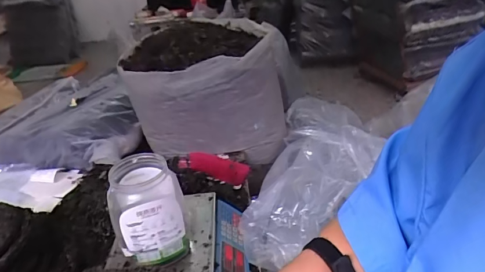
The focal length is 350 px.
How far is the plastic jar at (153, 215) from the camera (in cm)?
71.1
